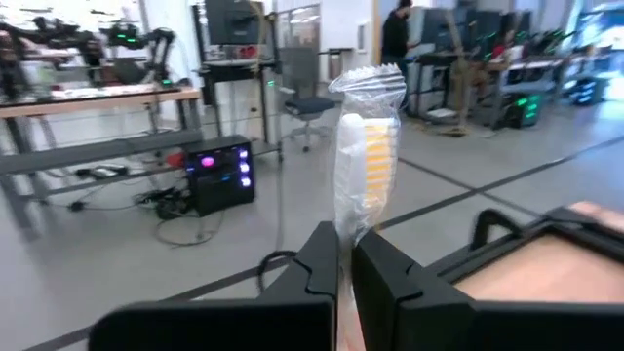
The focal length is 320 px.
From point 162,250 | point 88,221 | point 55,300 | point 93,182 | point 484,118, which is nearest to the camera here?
point 55,300

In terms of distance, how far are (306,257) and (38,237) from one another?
2.388 metres

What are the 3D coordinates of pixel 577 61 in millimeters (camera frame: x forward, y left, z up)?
(3930, -3311, 1469)

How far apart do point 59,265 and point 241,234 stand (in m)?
0.924

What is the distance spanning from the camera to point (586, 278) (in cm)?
38.0

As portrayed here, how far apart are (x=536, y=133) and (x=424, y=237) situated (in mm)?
2273

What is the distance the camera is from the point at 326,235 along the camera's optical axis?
0.305 feet

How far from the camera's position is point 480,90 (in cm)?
370.7

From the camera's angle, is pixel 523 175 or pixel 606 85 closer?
pixel 523 175

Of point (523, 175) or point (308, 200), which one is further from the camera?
point (523, 175)

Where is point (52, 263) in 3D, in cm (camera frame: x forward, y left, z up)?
(162.4, 136.5, -44.3)

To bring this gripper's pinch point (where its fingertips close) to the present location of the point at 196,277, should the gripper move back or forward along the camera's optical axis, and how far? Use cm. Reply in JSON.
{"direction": "forward", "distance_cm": 140.5}

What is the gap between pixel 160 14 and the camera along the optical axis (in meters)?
2.338

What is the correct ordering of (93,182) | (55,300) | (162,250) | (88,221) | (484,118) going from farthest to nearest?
(484,118) > (93,182) > (88,221) > (162,250) > (55,300)

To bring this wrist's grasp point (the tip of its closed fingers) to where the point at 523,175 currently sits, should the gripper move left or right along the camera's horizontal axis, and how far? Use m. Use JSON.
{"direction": "right", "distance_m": 1.570}

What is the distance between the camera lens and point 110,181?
2.230 m

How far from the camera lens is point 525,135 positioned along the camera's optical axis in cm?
309.5

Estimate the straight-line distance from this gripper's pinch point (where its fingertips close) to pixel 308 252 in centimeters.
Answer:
3.0

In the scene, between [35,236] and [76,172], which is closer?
[35,236]

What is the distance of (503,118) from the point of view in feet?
11.140

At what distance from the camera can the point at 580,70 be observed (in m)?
3.979

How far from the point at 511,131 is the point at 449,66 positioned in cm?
108.9

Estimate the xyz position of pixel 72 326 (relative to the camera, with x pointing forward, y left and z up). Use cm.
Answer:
(129.2, 100.1, -61.0)

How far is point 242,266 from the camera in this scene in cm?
157.3

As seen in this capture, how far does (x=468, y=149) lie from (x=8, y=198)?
343.4 centimetres

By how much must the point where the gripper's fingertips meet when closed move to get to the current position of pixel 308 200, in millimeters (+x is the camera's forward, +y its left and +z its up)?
(2004, 50, -126)

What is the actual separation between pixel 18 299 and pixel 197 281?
31.29 inches
